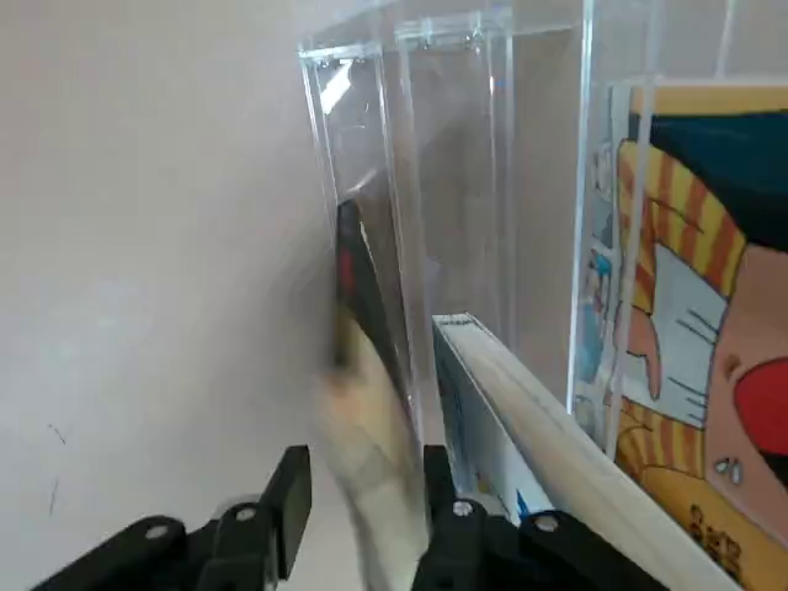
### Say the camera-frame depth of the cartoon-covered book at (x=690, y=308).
4.5 in.

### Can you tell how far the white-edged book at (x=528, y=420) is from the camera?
I'd say 6.7 in.

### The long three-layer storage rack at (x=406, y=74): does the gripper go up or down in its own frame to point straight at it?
You'd move up.

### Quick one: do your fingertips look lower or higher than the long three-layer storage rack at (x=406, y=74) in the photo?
In the photo, the fingertips appear lower than the long three-layer storage rack at (x=406, y=74).

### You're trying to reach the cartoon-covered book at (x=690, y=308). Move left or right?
Right.

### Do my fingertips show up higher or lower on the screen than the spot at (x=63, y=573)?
The fingertips are higher in the photo.

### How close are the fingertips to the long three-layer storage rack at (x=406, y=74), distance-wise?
Around 8.9 in, I'd say.

